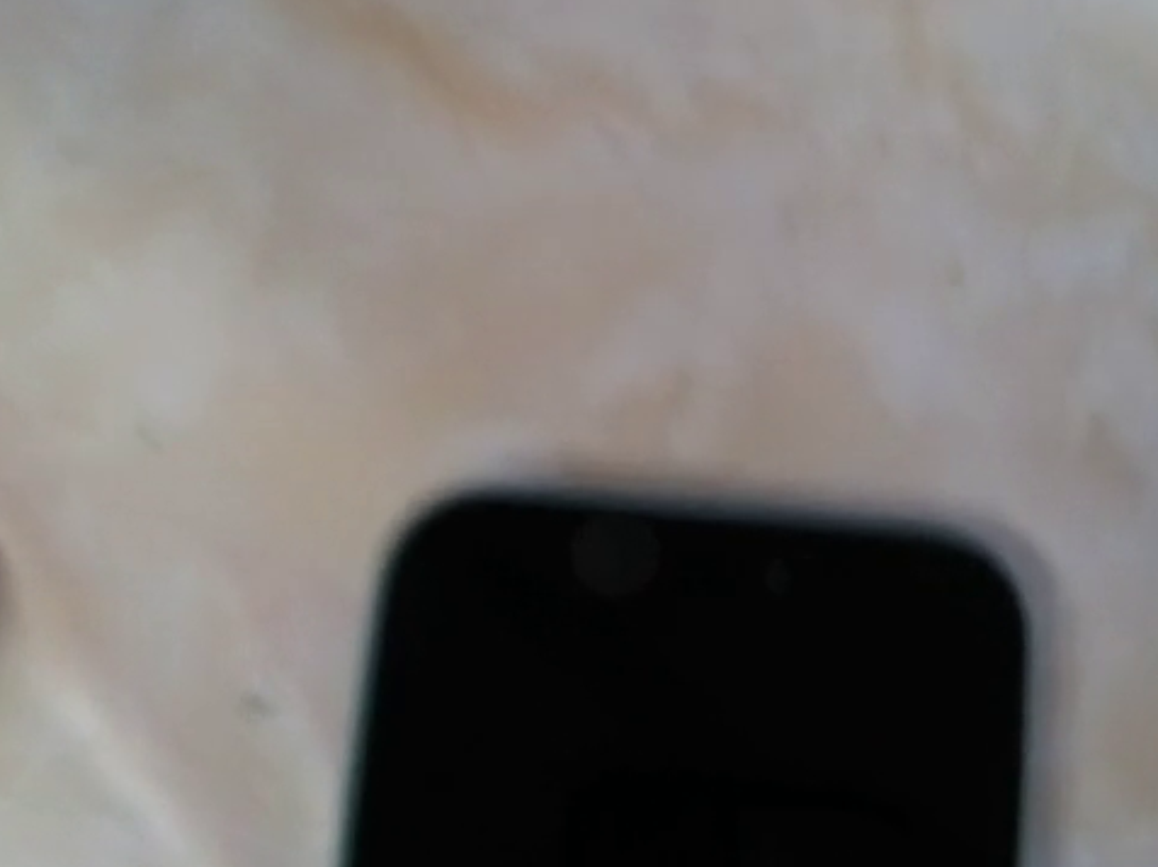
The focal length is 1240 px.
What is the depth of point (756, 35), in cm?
16.4
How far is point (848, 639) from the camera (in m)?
0.136
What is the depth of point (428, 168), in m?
0.158
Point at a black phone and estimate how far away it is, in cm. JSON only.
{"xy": [683, 841], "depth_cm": 12.9}
